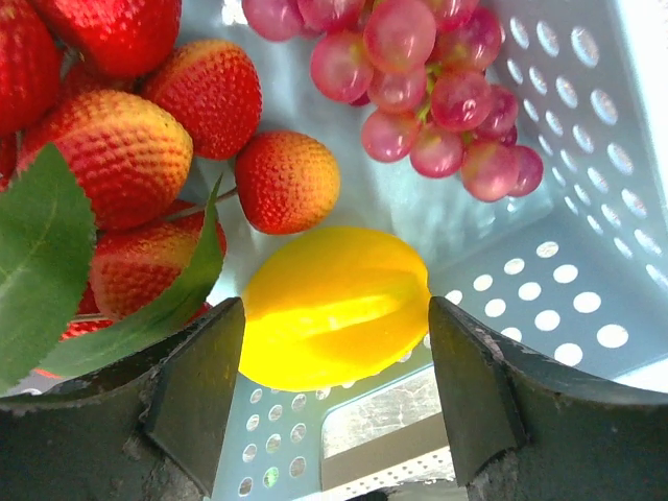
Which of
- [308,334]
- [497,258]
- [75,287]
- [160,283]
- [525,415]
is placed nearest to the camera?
[525,415]

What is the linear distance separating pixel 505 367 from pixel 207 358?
0.07 meters

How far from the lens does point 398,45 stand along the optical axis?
10.7 cm

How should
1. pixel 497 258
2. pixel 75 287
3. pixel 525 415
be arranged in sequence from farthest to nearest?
pixel 497 258, pixel 75 287, pixel 525 415

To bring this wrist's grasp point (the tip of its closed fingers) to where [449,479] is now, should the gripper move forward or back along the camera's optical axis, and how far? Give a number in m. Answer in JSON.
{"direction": "forward", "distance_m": 0.162}

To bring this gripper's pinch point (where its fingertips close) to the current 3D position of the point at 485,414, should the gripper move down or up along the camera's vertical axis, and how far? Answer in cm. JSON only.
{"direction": "down", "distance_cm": 1.7}

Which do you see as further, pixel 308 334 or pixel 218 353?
pixel 308 334

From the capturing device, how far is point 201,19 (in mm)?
135

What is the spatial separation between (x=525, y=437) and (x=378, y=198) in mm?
121

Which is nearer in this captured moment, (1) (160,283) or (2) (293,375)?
(1) (160,283)

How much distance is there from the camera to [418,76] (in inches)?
4.62

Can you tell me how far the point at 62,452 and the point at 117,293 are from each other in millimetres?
77

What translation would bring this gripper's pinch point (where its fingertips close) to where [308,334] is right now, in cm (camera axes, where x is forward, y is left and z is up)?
(0.0, 0.9, -1.2)

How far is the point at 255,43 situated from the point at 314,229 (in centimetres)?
7.7

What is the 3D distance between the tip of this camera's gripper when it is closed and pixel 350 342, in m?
0.02

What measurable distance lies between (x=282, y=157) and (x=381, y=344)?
77 mm

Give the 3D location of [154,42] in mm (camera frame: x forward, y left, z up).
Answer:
(114, 52, 59)

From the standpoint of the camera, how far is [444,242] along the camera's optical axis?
7.54 inches

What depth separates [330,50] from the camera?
11.3 centimetres

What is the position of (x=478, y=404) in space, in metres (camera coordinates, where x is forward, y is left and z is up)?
(0.094, -0.032, -0.036)

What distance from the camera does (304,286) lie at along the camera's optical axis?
152 millimetres

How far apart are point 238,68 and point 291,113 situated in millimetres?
30

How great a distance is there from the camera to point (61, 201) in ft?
0.30

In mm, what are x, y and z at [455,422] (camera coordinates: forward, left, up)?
(112, -32, -48)

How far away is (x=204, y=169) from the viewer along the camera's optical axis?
0.545 ft

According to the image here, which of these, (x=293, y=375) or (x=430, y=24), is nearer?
(x=430, y=24)

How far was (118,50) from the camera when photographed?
0.356ft
